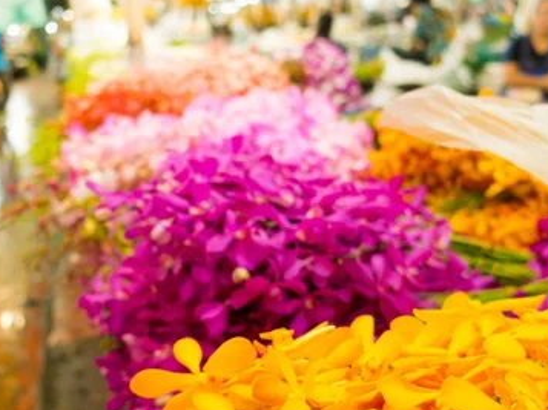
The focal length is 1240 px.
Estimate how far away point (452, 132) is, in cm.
136.2
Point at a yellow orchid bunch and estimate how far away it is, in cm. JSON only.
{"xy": [484, 178], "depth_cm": 192.0}
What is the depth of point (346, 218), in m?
1.42
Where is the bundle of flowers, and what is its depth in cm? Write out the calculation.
Position in the image: (260, 258)
Edge pixels: (82, 298), (444, 224)
Apparent span = sqrt((444 - 82)^2 + (298 - 224)^2) = 369 px
Actual span: about 42.7 cm
Depth = focal length * actual span / apparent span = 1240 * 42.7 / 369 = 143.5 cm
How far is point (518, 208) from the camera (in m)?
1.89
